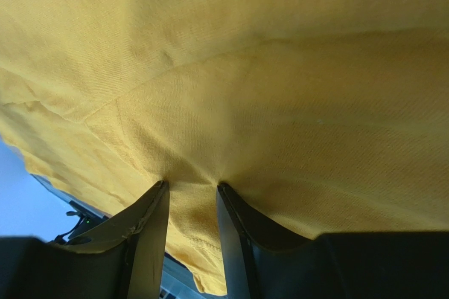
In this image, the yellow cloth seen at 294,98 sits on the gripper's right.
